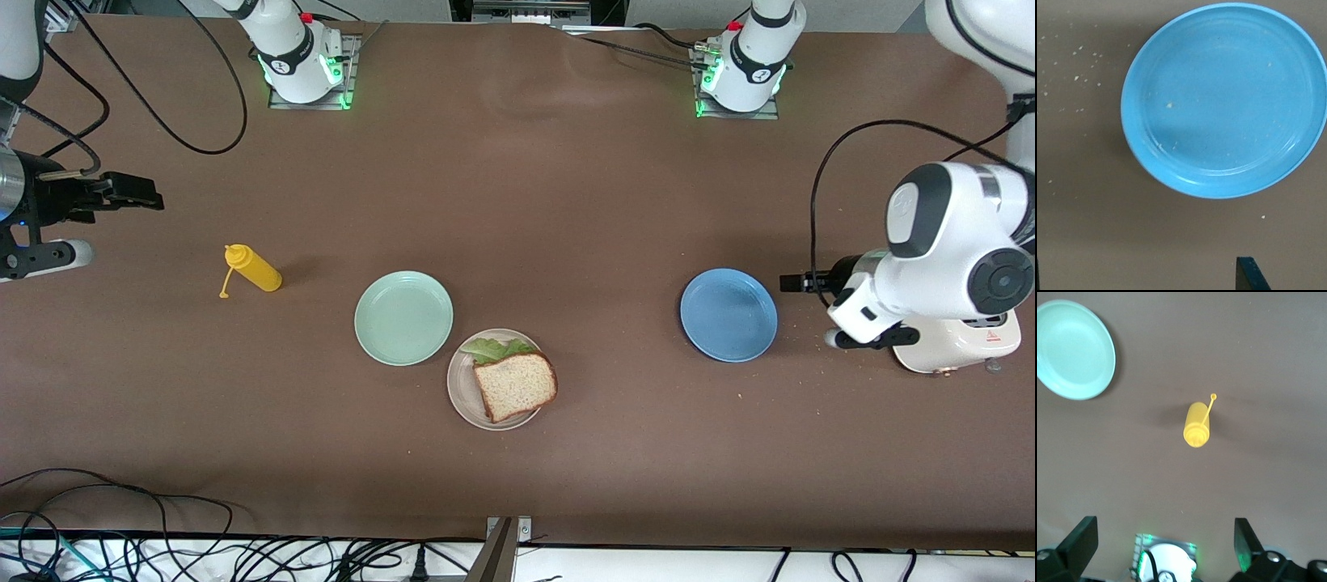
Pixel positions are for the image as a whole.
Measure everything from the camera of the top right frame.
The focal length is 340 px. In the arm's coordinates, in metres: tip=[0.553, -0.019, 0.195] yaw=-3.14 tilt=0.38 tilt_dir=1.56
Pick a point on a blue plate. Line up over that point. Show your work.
Blue plate: pixel (1226, 99)
Spot straight below the gripper: (1149, 111)
Gap right in the image ≈ 0.077 m
Gap up in the image ≈ 0.011 m
Image right, in the arm's axes = (cos(yaw), sin(yaw)) = (cos(-3.14), sin(-3.14)) = (-1.000, -0.002)
Image up, in the arm's axes = (-sin(yaw), cos(yaw)) = (0.002, -1.000)
Move = gap right * image right + gap up * image up = 0.077 * (-1.000, -0.002) + 0.011 * (0.002, -1.000) = (-0.077, -0.011) m
Goal = tip + move = (0.553, -0.019) + (-0.077, -0.011) = (0.476, -0.030) m
Distance to move = sqrt((-0.077)^2 + (-0.011)^2) = 0.078 m
Lined up before moving (within 0.02 m)? 0.078 >= 0.02, so no
